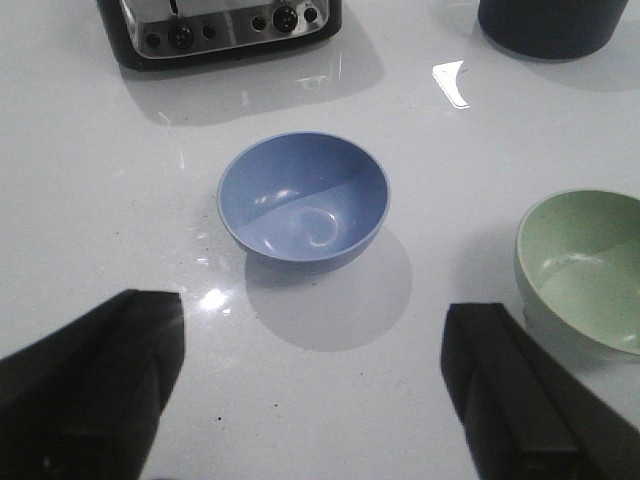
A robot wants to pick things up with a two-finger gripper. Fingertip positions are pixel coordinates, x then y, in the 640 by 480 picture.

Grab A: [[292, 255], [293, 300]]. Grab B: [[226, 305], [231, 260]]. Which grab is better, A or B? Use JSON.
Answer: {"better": "A", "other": "finger_hits_object"}

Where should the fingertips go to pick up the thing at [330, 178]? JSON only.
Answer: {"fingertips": [[214, 189], [301, 214]]}

